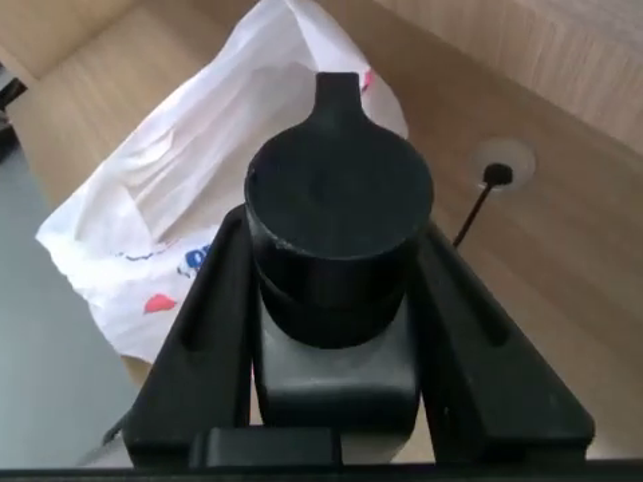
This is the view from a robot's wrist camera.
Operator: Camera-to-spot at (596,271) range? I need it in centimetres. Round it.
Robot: 35
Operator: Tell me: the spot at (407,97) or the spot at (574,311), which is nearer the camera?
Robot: spot at (574,311)
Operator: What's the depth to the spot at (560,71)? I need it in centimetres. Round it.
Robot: 38
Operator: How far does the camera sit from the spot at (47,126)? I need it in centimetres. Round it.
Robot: 58
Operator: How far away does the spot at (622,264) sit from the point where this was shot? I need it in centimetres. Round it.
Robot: 35
